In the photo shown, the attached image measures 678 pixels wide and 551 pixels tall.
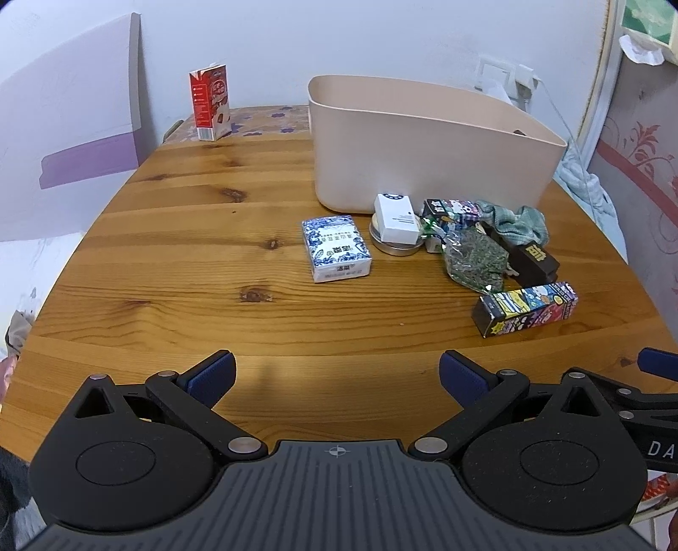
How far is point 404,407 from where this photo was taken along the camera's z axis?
0.621 ft

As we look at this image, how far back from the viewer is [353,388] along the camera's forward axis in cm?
19.7

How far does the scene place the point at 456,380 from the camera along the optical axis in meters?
0.120

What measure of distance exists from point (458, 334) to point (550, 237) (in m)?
0.224

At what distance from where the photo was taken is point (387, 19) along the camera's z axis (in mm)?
495

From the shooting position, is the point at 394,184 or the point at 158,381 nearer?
the point at 158,381

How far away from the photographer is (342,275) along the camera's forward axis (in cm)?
25.9

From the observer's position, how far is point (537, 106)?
2.051ft

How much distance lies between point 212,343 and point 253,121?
0.490 meters

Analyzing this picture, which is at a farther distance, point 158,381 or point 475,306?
point 475,306

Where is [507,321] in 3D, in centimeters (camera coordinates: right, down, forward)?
(13.3, 3.5, 22.1)

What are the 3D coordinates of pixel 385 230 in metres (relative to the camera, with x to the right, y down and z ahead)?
(0.039, -0.039, 0.258)

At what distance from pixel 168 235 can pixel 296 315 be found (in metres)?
0.174

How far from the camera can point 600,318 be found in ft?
0.798

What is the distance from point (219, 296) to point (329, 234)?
10.7 centimetres

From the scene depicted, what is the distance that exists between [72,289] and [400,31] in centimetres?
73.0

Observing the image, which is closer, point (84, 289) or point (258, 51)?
point (84, 289)

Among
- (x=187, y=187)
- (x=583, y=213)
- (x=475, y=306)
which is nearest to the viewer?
(x=475, y=306)

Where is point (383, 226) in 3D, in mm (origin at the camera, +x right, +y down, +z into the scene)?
(38, -43, 261)

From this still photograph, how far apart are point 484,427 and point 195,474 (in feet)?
0.217

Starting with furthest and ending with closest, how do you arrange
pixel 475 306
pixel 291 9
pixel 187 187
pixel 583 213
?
pixel 291 9, pixel 583 213, pixel 187 187, pixel 475 306

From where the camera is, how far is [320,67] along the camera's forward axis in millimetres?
576

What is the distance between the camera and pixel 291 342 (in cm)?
22.0
